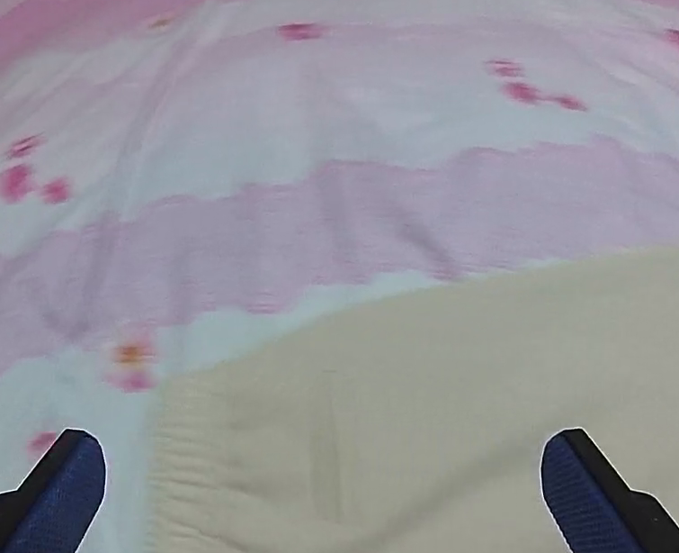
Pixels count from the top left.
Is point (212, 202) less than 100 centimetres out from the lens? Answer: Yep.
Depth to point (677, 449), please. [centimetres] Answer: 33.2
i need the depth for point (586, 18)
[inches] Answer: 26.4
